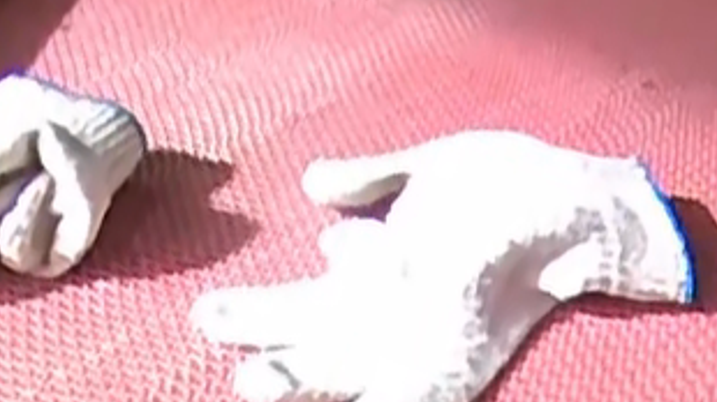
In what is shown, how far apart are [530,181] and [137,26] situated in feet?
0.750

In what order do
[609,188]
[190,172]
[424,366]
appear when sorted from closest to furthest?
[424,366] → [609,188] → [190,172]

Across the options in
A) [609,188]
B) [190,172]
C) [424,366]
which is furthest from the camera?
[190,172]

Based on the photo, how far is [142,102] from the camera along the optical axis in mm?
570

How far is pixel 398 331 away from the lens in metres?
0.442

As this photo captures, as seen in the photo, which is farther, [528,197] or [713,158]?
[713,158]

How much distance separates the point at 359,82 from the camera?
0.588m

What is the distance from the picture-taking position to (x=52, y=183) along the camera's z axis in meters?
0.460

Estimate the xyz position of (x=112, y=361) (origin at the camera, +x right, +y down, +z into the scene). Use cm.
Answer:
(-8.3, 5.4, 44.7)

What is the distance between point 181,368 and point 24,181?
0.286 ft

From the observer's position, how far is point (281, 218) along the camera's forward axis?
50.8 centimetres

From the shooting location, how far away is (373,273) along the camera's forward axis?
465 millimetres

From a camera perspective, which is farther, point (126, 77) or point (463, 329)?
point (126, 77)

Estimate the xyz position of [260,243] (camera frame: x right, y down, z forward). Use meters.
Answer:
(-0.037, 0.016, 0.496)

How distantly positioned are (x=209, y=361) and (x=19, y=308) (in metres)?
0.073

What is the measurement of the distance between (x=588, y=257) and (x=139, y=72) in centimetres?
23.1

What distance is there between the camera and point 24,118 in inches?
18.53

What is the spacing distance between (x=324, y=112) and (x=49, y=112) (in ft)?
0.423

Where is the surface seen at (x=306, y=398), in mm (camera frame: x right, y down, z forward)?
(-17, 63, 423)

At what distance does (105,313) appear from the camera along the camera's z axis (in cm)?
46.4

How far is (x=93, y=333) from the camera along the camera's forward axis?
0.457 m

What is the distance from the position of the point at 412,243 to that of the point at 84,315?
0.118 m
